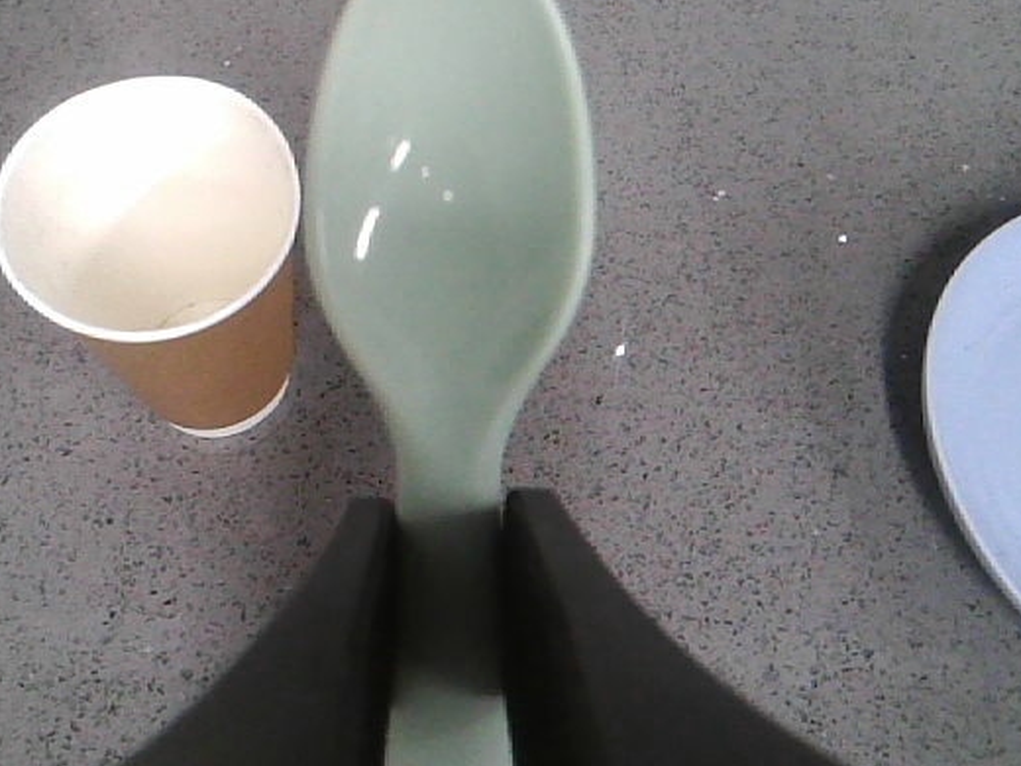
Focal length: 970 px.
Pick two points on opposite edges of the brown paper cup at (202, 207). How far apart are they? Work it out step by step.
Actual size ≈ 8.3 cm
Endpoints: (86, 344), (274, 124)
Size in the image = sqrt((274 - 86)^2 + (344 - 124)^2) = 289 px
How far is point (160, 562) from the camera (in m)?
0.356
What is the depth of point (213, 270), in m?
0.365
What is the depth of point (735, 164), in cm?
45.2
